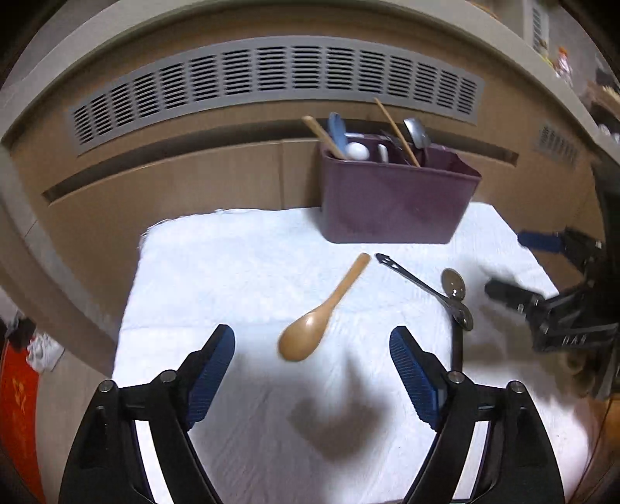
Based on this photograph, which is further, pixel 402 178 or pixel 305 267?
pixel 305 267

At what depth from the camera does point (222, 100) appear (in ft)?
0.669

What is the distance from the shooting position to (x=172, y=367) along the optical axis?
163 millimetres

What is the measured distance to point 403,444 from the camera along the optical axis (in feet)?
0.418

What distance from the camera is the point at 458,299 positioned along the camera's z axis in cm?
21.5

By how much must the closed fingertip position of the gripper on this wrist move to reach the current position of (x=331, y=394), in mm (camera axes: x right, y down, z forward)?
(16, 65, 28)

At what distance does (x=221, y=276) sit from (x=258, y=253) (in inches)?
1.90

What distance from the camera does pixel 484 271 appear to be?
0.244m

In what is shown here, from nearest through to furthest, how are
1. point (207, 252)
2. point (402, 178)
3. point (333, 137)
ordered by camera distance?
point (402, 178), point (333, 137), point (207, 252)

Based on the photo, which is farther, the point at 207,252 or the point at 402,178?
the point at 207,252

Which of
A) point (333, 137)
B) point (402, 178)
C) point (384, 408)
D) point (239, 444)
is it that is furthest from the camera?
point (333, 137)

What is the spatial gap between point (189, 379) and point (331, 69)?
0.288 metres

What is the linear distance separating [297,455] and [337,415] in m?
0.043

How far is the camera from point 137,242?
319mm

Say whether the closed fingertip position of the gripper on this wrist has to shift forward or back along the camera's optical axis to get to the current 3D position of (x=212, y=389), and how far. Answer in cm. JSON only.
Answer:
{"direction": "back", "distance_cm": 5.2}

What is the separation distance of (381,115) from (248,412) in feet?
1.091

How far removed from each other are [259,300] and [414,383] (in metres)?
0.161

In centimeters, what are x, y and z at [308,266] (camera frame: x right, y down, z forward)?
(-0.2, 0.6, 24.4)

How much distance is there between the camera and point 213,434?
13.0cm

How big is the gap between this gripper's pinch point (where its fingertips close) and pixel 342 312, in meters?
0.084

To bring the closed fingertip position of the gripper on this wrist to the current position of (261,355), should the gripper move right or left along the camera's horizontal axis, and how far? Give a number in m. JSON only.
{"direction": "left", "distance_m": 0.039}

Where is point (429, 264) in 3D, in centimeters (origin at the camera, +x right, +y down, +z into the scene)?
(13.8, 0.3, 25.1)

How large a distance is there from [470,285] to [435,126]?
0.213 metres

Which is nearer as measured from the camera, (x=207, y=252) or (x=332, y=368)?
(x=332, y=368)

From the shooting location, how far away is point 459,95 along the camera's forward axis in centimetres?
21.6

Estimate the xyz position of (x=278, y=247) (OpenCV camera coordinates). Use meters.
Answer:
(-0.036, -0.015, 0.262)

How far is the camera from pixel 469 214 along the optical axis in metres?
0.327
